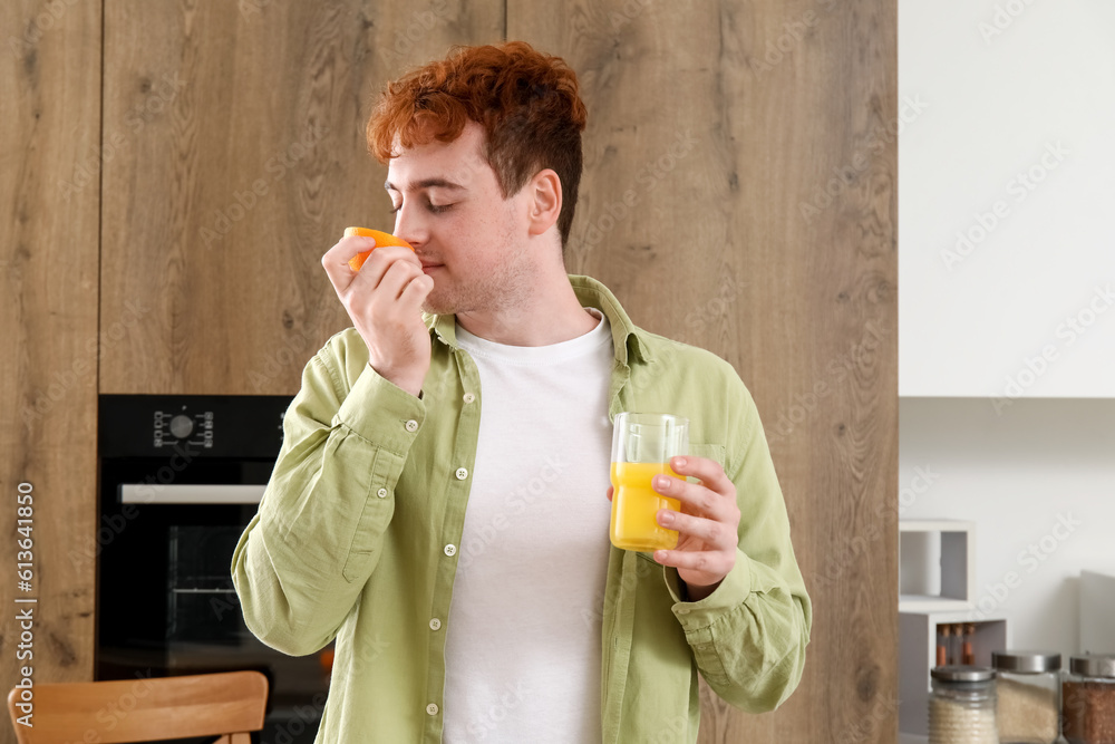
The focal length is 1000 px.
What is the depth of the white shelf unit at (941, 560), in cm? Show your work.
Opposite edges: (936, 520), (936, 611)
Real size ≈ 22.3 cm
Size in pixels = 611 - 520 = 91 px
Depth = focal length * real size / size in pixels = 1000 * 22.3 / 91 = 245.1 cm
